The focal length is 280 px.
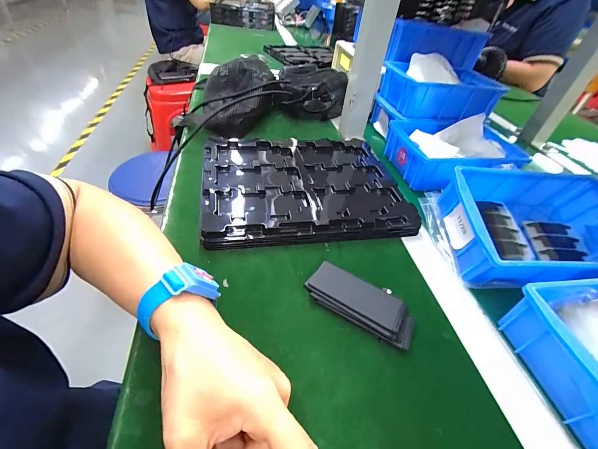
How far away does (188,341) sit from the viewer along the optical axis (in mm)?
186

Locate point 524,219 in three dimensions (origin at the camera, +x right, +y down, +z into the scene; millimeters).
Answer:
(320, -7, 404)

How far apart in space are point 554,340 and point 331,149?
0.379m

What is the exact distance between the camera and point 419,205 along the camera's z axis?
0.417 meters

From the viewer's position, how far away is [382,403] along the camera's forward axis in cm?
23.3

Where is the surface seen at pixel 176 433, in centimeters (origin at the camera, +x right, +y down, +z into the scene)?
(-6.7, 11.5, 15.6)

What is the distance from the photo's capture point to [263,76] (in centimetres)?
56.6

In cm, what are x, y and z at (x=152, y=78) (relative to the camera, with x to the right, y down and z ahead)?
(-72.8, -72.8, 141.9)

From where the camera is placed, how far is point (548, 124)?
623 mm

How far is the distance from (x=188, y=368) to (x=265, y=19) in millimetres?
1459

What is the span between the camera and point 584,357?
0.218 m

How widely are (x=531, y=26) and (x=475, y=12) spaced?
1.853 feet

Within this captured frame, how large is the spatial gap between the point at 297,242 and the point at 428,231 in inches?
7.46

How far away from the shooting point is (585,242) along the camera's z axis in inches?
14.60

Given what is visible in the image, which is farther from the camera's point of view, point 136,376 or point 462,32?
point 462,32

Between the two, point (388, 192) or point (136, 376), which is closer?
point (136, 376)

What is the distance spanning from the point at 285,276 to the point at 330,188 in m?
0.157

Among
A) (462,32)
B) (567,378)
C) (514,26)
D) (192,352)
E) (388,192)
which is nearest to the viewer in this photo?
(192,352)

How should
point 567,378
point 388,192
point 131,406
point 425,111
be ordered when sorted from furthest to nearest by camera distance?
point 425,111, point 388,192, point 567,378, point 131,406

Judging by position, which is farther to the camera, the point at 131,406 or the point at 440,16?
the point at 440,16

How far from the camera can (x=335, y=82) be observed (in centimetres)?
59.2

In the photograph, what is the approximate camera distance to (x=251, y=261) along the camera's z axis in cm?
31.8

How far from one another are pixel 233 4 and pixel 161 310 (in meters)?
1.576
